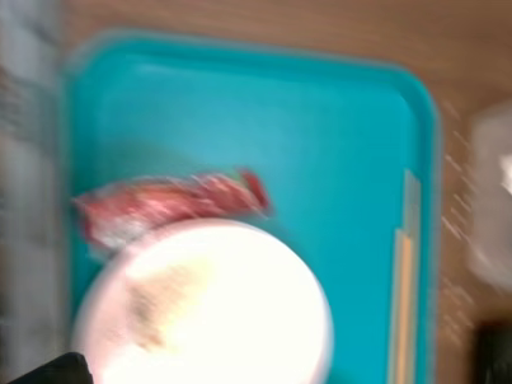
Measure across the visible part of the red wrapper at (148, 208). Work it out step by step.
Physical size ≈ 13.2 cm
Edge pixels: (83, 225), (258, 180)
Size in pixels = sqrt((258 - 83)^2 + (225 - 180)^2) = 181 px
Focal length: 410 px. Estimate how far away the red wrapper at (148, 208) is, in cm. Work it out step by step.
Distance = focal length * physical size / size in pixels = 410 * 13.2 / 181 = 29.9 cm
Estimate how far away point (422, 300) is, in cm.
39.4
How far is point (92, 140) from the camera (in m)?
0.289
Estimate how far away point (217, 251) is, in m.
0.310
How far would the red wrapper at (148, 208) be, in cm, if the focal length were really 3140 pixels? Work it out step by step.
Distance = focal length * physical size / size in pixels = 3140 * 13.2 / 181 = 229.0 cm
